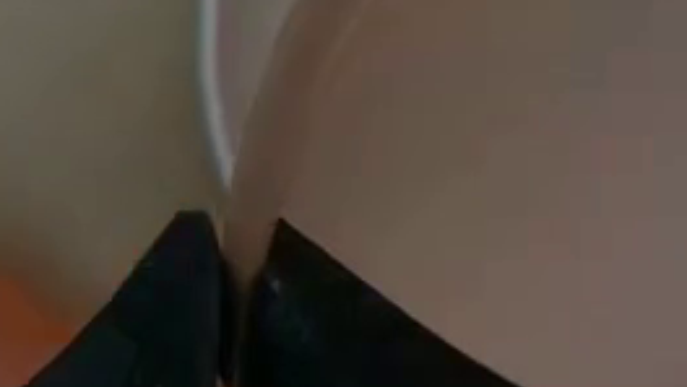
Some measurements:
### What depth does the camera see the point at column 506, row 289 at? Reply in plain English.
The point at column 506, row 289 sits 0.154 metres from the camera.

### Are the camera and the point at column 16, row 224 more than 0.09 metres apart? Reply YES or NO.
YES

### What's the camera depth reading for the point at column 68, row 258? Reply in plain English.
The camera's distance to the point at column 68, row 258 comes out to 0.176 metres.

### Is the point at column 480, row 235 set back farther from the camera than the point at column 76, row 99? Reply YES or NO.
NO

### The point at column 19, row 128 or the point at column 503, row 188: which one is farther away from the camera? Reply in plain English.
From the camera's viewpoint, the farther of the point at column 19, row 128 and the point at column 503, row 188 is the point at column 19, row 128.

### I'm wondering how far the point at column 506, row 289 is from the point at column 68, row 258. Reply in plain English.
Between the point at column 68, row 258 and the point at column 506, row 289, the distance is 0.088 metres.

